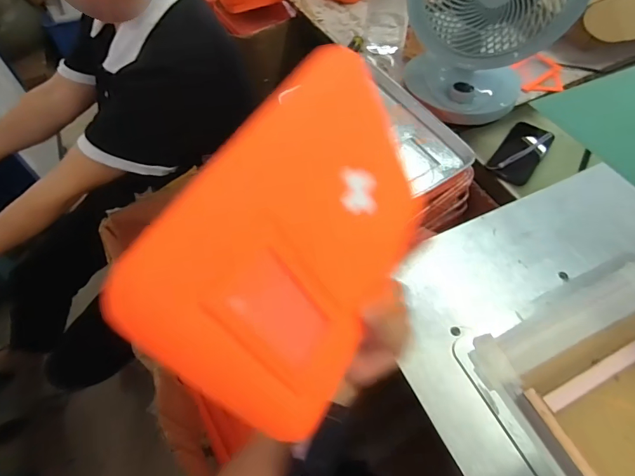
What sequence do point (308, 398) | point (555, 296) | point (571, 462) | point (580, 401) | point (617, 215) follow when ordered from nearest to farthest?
point (308, 398)
point (571, 462)
point (580, 401)
point (555, 296)
point (617, 215)

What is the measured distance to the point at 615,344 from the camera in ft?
1.243

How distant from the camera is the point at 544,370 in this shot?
37.1cm

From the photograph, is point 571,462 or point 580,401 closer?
point 571,462

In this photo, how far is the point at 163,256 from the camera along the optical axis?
7.94 inches

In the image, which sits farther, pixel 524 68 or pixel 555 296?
pixel 524 68

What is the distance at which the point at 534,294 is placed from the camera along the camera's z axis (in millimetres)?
415

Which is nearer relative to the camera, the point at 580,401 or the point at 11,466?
the point at 580,401

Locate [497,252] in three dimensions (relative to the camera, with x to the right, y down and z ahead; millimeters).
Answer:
(210, 17, 449)

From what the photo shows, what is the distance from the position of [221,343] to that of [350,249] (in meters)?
0.125

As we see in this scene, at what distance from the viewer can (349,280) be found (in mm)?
298

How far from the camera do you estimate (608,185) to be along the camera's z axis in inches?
19.37

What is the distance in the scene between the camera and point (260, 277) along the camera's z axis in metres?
0.234

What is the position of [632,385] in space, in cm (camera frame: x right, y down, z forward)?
(29.9, 14.0, 36.4)

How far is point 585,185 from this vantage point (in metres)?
0.492

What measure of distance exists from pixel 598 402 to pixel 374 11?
69.6 centimetres

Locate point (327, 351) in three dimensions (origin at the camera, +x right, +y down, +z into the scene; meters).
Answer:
(0.007, 0.083, 0.279)

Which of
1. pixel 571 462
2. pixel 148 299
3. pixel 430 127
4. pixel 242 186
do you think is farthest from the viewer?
pixel 430 127

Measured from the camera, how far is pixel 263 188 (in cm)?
24.4

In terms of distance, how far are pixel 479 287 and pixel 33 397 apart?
1.142 m

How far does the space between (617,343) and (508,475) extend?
17.3 cm

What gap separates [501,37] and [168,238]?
0.535 meters

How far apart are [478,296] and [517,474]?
16.6 centimetres
